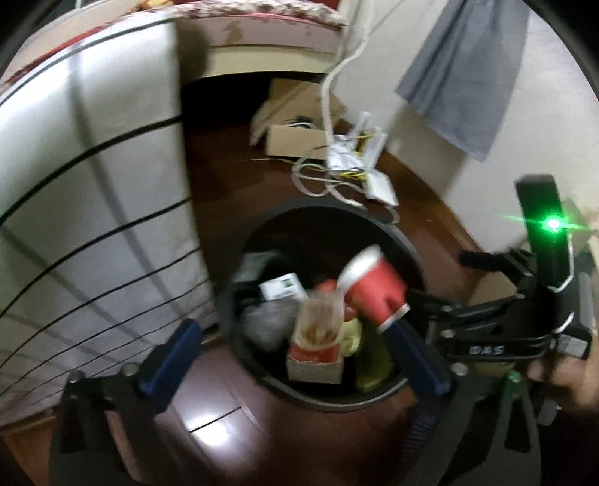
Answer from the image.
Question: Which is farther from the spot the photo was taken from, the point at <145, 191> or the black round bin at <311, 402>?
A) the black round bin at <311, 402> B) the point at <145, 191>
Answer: A

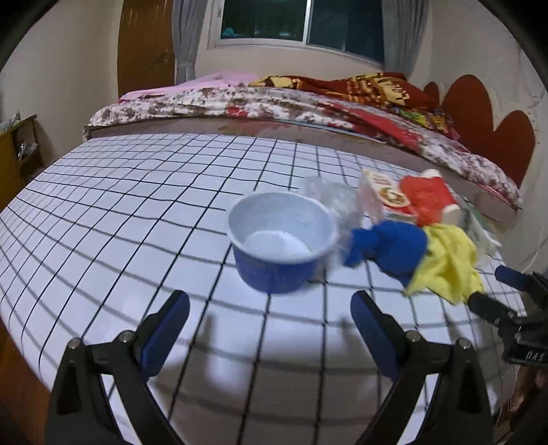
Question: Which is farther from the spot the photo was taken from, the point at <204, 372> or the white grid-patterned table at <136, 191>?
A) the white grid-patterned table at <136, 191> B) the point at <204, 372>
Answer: A

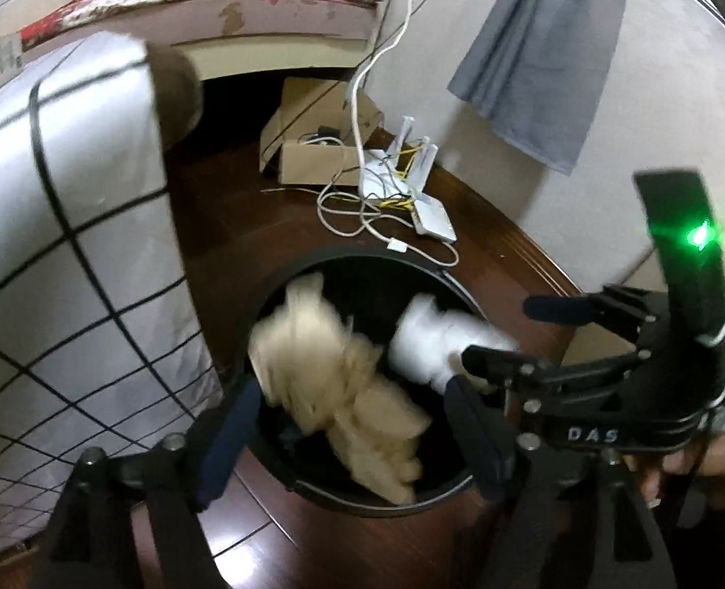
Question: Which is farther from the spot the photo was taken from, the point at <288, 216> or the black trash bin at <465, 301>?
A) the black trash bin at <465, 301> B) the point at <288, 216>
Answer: B

